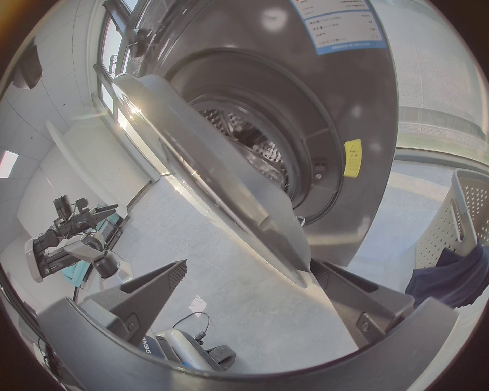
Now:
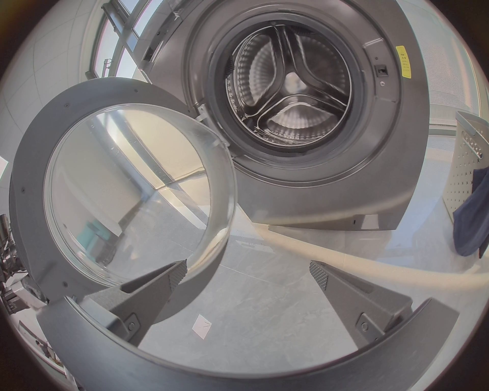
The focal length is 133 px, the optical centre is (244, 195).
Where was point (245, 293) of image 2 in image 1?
[219, 286]
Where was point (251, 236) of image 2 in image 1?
[232, 242]
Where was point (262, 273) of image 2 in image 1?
[234, 273]
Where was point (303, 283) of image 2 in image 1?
[259, 287]
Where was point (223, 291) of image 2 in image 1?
[206, 281]
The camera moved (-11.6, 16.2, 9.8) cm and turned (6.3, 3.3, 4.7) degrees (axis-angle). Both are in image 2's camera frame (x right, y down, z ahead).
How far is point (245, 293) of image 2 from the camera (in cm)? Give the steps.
Same point in image 1: (219, 286)
Lens distortion: too large to triangulate
Depth by eye ≈ 41.9 cm
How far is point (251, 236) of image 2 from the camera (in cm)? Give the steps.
Same point in image 1: (232, 242)
Lens distortion: small
Without the rotation = (232, 242) rotated by (-6.3, -3.3, -4.7) degrees = (228, 261)
Parallax in y = 261 - 236 = 25 px
Pixels from centre = 261 - 195 = 66 px
Depth = (focal length · move down - pixels from centre · move ahead) / parallax = (133 · 16.2 - 66 · 9.8) / 25 = (2154.6 - 646.8) / 25 = 1507.8 / 25 = 60.3 cm
